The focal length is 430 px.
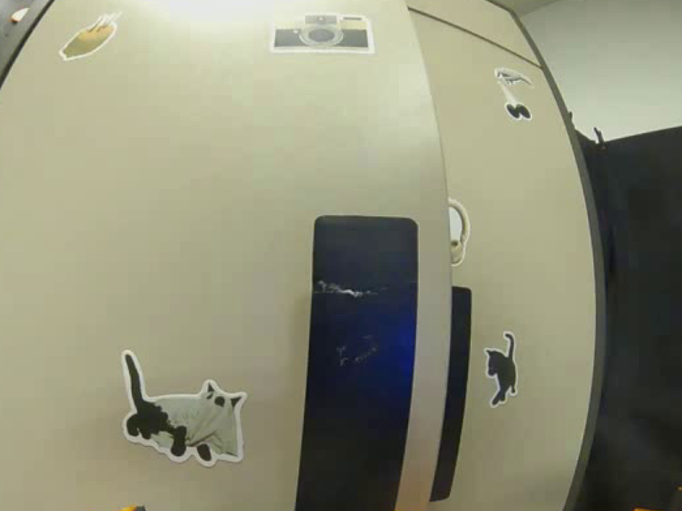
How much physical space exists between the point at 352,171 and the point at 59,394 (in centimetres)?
14.7

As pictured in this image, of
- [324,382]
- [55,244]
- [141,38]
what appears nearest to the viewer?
[324,382]

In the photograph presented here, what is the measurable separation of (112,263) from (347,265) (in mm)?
86

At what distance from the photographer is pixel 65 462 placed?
0.375 ft

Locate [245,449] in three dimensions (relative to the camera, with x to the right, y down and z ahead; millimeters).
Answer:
(-30, 74, 124)

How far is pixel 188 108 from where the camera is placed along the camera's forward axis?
0.158 metres

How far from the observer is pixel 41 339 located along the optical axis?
0.126m

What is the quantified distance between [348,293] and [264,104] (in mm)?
98

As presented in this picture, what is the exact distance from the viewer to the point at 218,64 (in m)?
0.166

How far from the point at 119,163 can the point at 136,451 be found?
0.422ft

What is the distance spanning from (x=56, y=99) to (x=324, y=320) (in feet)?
0.571

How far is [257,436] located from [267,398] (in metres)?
0.016

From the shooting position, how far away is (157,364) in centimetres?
12.9

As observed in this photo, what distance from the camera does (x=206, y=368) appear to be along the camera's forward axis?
5.13 inches

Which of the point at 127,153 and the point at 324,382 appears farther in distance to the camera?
the point at 127,153

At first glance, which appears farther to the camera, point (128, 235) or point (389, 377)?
point (128, 235)

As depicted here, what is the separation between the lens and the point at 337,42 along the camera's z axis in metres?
0.174

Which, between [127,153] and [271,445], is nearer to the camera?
[271,445]

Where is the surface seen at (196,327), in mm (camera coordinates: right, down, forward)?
(-49, 27, 134)

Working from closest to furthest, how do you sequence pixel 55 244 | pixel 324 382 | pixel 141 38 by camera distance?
pixel 324 382 → pixel 55 244 → pixel 141 38

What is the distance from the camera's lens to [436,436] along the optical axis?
0.128 metres

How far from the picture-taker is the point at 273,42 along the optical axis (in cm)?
17.2

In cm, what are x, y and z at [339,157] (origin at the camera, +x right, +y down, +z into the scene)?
(0.1, -4.3, 15.5)
